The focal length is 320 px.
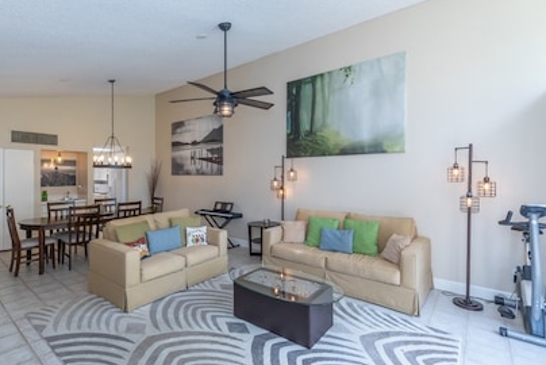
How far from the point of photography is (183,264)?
3997mm

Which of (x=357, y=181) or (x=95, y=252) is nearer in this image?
(x=95, y=252)

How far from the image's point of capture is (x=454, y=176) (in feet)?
12.7

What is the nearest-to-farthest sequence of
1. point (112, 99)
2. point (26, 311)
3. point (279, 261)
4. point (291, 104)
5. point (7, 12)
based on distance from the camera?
1. point (7, 12)
2. point (26, 311)
3. point (279, 261)
4. point (291, 104)
5. point (112, 99)

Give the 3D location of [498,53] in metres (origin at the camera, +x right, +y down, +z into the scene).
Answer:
(2.55, -1.47, 3.66)

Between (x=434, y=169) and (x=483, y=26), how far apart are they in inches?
68.2

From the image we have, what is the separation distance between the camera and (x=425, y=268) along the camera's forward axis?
3.80m

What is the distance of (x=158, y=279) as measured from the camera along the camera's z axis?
3.72m

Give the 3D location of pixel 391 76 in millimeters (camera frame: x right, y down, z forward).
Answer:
(1600, -1446, 4351)

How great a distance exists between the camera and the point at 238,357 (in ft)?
8.75

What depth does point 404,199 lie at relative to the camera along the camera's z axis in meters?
4.34

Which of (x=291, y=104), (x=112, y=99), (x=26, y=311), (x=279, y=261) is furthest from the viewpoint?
(x=112, y=99)

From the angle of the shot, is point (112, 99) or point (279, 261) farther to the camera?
point (112, 99)

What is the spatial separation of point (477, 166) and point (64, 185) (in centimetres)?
783

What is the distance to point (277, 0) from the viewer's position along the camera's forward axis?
138 inches

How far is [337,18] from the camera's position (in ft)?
14.0

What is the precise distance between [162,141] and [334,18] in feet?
17.7

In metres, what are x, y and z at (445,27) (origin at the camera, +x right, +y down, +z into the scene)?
(2.12, -1.91, 3.95)

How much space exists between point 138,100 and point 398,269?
7.17 metres

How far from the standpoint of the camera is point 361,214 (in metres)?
4.62

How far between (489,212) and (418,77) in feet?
6.09

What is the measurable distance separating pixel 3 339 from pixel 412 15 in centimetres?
570
